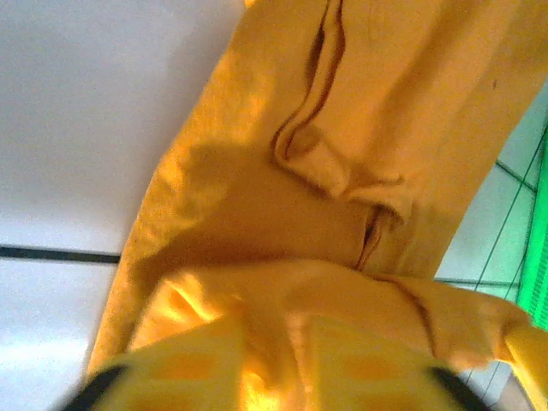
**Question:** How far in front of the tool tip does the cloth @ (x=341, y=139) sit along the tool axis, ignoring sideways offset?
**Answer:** 6.9 cm ahead.

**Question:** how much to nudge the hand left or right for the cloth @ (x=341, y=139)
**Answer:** My estimate is 2.7 cm right.

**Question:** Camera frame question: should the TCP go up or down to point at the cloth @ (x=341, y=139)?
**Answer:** Move up in the image.

